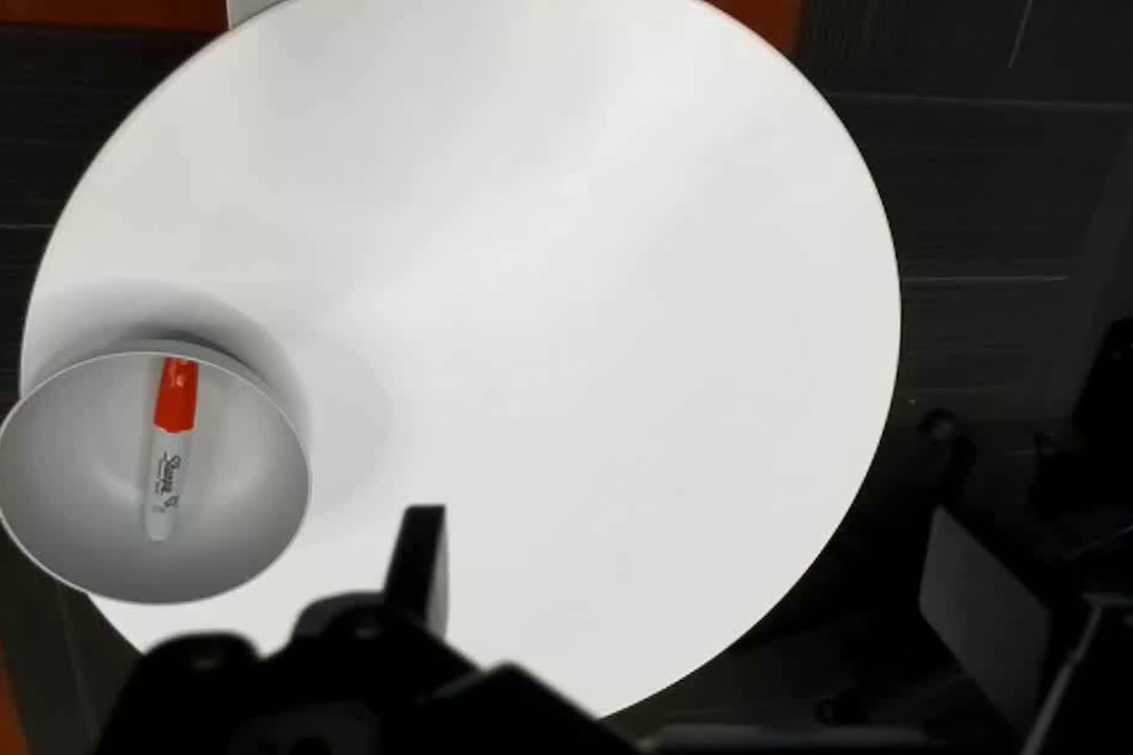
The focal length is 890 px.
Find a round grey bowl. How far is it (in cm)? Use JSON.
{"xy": [70, 444], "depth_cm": 53.3}
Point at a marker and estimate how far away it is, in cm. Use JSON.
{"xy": [178, 373], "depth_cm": 51.3}
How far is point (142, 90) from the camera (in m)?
1.12
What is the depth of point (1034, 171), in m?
1.46
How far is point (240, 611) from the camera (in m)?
0.65
